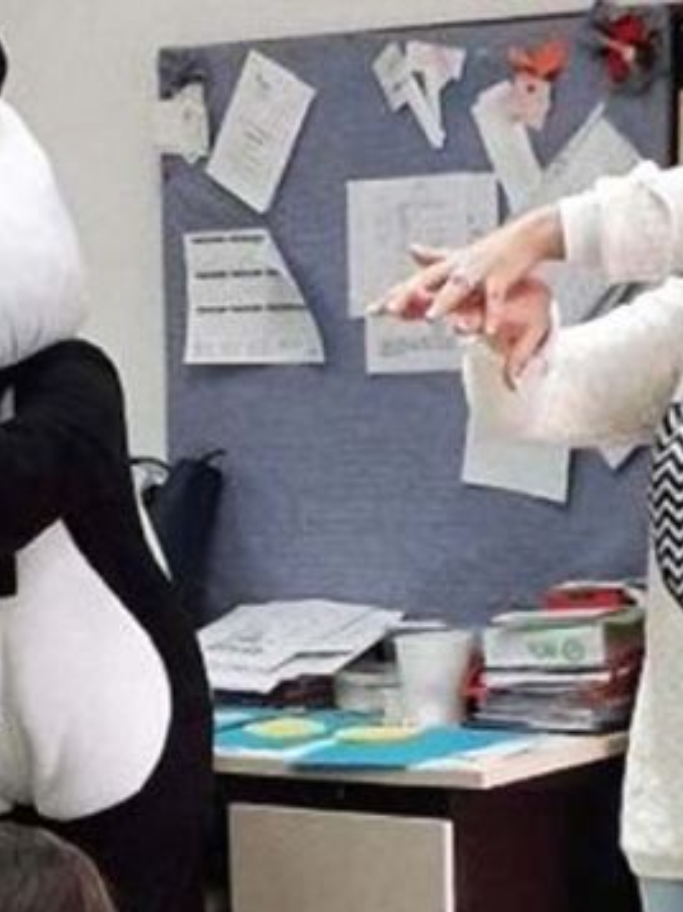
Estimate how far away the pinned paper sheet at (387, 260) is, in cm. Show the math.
Edges: (422, 175), (422, 374)
True size ≈ 29.4 cm
Apparent size = 374 - 175 = 199 px
Focal length ≈ 2560 px
Depth = focal length × true size / apparent size = 2560 × 29.4 / 199 = 378.2 cm
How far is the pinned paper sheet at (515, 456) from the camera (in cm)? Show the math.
Edges: (462, 449), (570, 472)
True size ≈ 16.0 cm
Apparent size = √((570 - 462)² + (472 - 449)²) = 110 px
Depth = focal length × true size / apparent size = 2560 × 16.0 / 110 = 372.4 cm
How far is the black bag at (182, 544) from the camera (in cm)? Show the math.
Edges: (176, 458), (199, 625)
True size ≈ 26.1 cm
Apparent size = √((199 - 176)² + (625 - 458)²) = 169 px
Depth = focal length × true size / apparent size = 2560 × 26.1 / 169 = 395.4 cm
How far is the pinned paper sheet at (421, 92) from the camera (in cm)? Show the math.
Edges: (456, 47), (430, 147)
True size ≈ 15.0 cm
Apparent size = √((456 - 430)² + (147 - 47)²) = 103 px
Depth = focal length × true size / apparent size = 2560 × 15.0 / 103 = 372.8 cm
